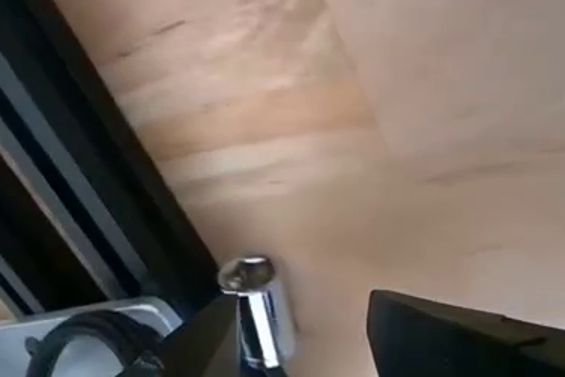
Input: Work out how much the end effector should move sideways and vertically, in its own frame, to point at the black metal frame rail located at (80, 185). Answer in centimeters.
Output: left by 5.2 and up by 2.8
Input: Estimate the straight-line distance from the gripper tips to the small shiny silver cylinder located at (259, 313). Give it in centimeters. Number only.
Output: 1.4
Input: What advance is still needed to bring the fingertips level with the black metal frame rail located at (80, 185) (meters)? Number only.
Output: 0.012
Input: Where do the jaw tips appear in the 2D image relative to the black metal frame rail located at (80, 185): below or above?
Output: below
